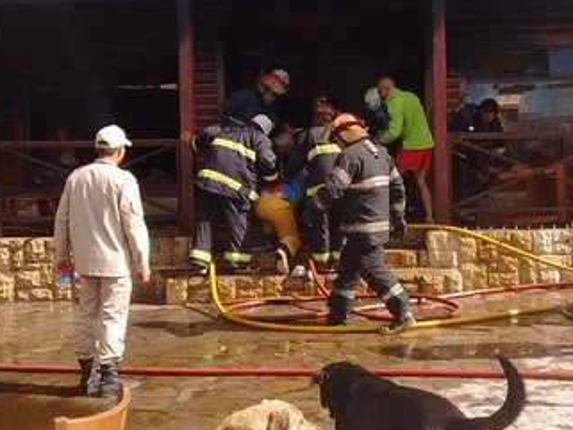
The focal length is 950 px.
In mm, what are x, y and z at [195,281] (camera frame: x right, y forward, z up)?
(-900, 9616, -657)

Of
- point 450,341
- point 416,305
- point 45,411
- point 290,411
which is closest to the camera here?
point 290,411

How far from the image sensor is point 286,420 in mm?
3799

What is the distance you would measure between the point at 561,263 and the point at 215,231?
3.59 metres

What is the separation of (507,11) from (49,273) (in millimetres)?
6395

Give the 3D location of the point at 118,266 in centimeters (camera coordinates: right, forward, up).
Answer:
(-109, 633, -34)

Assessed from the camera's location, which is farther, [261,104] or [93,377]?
[261,104]

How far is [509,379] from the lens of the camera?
3673 millimetres

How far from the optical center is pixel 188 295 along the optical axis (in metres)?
9.62

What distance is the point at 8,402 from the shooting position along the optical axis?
6336 millimetres

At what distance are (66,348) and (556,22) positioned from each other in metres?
7.39

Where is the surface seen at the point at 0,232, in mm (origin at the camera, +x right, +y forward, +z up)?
(-3053, 10537, -189)

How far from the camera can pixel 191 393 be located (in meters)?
6.32

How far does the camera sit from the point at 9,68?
13042 mm

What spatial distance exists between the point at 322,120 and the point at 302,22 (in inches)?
132

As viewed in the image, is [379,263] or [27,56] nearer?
[379,263]

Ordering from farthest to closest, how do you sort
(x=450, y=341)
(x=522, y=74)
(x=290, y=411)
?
(x=522, y=74)
(x=450, y=341)
(x=290, y=411)

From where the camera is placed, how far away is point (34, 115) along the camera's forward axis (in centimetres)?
1315

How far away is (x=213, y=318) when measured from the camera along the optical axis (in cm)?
884

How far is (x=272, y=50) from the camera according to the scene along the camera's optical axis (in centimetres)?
1286

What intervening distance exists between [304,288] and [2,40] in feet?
20.0

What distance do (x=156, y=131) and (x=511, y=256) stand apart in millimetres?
5565

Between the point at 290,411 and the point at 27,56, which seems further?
the point at 27,56
